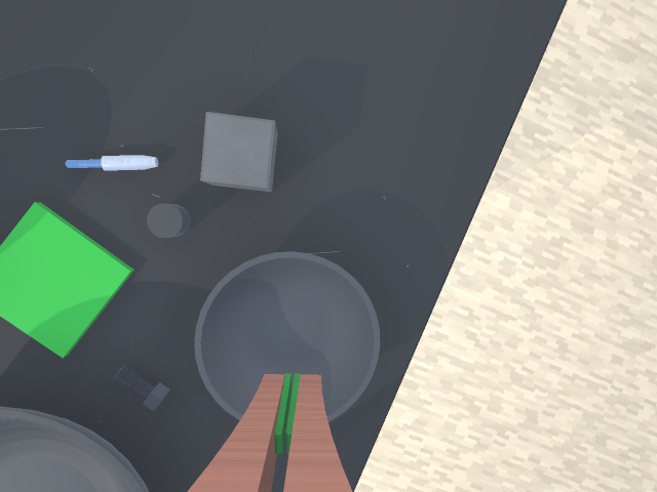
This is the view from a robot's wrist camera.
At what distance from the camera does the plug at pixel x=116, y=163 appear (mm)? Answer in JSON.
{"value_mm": 196}

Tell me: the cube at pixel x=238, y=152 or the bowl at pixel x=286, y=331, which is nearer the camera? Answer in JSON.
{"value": "cube"}

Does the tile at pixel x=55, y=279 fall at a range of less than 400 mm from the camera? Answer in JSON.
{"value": true}

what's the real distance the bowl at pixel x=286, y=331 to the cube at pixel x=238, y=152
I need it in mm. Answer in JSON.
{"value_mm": 97}

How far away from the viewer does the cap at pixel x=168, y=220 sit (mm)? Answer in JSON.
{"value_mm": 192}

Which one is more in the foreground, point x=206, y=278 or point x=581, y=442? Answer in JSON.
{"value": "point x=206, y=278"}

